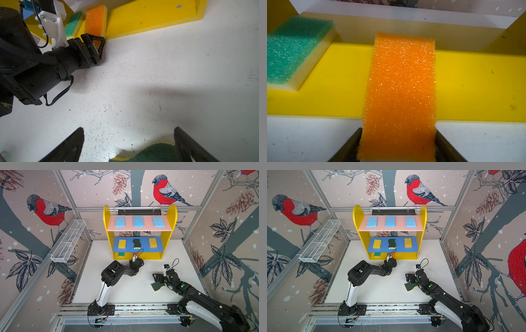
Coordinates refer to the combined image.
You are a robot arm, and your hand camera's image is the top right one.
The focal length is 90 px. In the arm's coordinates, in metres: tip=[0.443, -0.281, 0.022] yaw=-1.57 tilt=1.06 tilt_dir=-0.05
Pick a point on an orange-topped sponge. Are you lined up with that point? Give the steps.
Orange-topped sponge: at (400, 91)
Going straight down, the gripper lands at: (395, 131)
Gap right in the image ≈ 0.003 m
Gap up in the image ≈ 0.029 m
Image right, in the arm's axes = (cos(yaw), sin(yaw)) = (cos(-1.57), sin(-1.57)) = (0.001, -1.000)
Image up, in the arm's axes = (-sin(yaw), cos(yaw)) = (1.000, 0.001)
Move = gap right · image right + gap up · image up = 0.003 · (0.001, -1.000) + 0.029 · (1.000, 0.001) = (0.029, -0.003) m
Goal = tip + move = (0.443, -0.281) + (0.029, -0.003) = (0.472, -0.284) m
Length of the move = √(0.029² + (-0.003)²) = 0.029 m
Lined up (within 0.02 m)? 0.029 ≥ 0.02, so no
